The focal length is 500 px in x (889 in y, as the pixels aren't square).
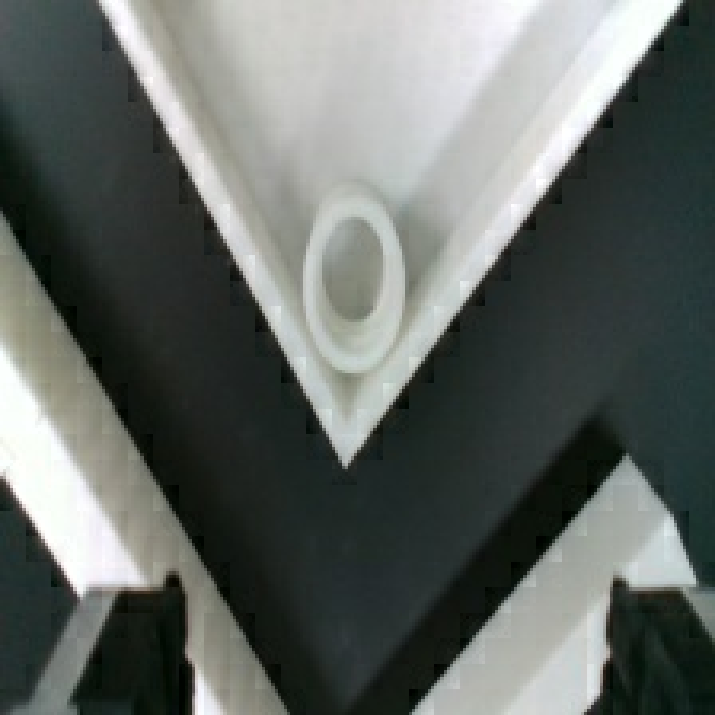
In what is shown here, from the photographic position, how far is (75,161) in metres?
0.17

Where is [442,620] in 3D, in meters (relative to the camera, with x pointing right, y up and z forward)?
(0.033, -0.063, 0.210)

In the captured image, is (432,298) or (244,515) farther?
(244,515)

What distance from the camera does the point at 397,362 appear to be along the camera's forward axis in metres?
0.16

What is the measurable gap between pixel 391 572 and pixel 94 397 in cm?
11.8

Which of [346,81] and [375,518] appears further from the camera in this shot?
[375,518]

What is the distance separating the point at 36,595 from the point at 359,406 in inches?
5.61

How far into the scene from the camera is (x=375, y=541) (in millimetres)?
202

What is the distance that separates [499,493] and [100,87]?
16.7cm

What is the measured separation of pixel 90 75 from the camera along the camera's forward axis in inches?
6.64

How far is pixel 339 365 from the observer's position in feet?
0.52

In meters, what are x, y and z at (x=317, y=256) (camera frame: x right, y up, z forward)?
(-0.014, 0.017, 0.157)

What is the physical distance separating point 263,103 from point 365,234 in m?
0.04

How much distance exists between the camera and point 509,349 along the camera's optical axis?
0.19 m

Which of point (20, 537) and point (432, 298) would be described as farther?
point (20, 537)

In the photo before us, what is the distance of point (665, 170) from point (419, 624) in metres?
0.14

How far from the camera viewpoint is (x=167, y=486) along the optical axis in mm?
194

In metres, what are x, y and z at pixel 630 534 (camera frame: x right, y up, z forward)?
(0.096, -0.037, 0.181)

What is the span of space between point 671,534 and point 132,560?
0.608 feet

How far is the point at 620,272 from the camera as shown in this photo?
189 millimetres

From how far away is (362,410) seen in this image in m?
0.16
